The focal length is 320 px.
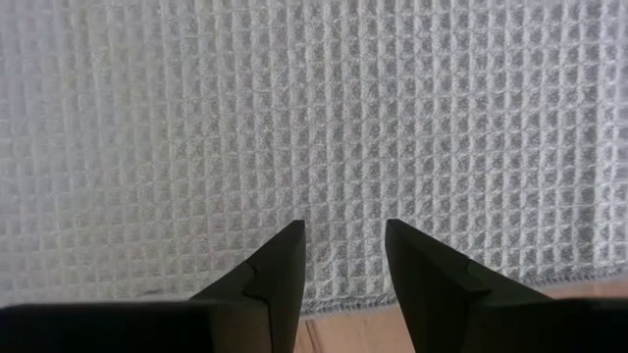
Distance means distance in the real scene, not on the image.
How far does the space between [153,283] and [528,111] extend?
0.162m

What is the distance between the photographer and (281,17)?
0.120 meters

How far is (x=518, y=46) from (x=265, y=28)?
0.096 meters

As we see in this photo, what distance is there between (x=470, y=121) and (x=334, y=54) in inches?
2.28

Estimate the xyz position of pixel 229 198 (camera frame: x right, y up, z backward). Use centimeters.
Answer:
(-3.4, -0.8, -12.5)

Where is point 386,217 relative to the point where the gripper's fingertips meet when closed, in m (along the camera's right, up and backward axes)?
(0.017, 0.003, -0.015)

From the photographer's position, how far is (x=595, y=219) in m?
0.122

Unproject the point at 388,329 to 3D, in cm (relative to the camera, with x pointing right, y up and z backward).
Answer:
(3.0, -6.3, -13.0)

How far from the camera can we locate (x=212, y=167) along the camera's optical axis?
0.407 ft

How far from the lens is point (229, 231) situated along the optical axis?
12.6 centimetres

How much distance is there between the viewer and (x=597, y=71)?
0.120 m

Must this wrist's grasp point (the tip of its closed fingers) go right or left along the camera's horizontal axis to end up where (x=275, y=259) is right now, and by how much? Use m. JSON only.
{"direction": "left", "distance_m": 0.020}

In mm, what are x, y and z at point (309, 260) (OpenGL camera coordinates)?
(-3, -33, -126)

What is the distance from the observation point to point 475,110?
0.121 meters

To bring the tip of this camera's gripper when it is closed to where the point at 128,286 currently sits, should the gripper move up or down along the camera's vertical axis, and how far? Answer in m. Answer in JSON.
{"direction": "down", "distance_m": 0.026}

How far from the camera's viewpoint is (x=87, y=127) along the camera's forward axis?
0.406 ft

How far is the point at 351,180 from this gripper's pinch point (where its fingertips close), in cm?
2.3

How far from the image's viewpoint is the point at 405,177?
123 mm

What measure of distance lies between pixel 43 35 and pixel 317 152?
4.59 inches

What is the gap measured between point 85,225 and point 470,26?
0.169 meters

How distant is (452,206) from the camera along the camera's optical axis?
0.124m

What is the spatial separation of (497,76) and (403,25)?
4.1cm
